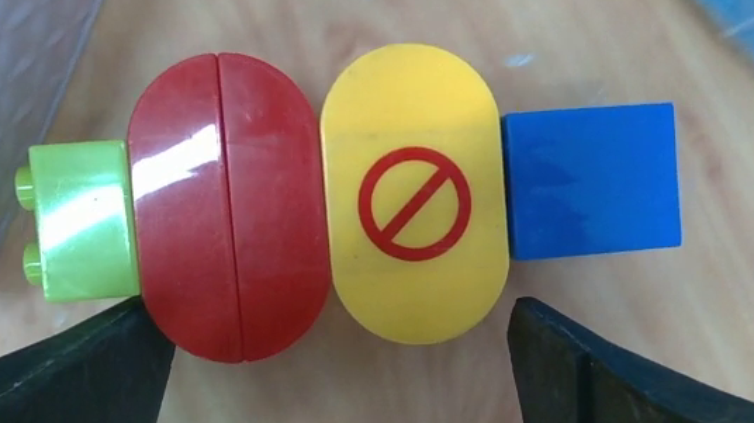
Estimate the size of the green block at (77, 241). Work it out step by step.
Real size ≈ 3.1 cm
Opposite edges: (70, 144), (82, 299)
Apparent size = √((82 - 70)² + (299 - 144)²) = 155 px
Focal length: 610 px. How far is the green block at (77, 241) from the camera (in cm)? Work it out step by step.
Depth = focal length · real size / apparent size = 610 · 3.1 / 155 = 12.2 cm
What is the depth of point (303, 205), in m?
0.121
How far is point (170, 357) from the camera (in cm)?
14.4
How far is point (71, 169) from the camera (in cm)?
12.0
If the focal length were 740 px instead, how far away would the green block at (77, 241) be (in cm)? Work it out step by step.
Depth = focal length · real size / apparent size = 740 · 3.1 / 155 = 14.8 cm
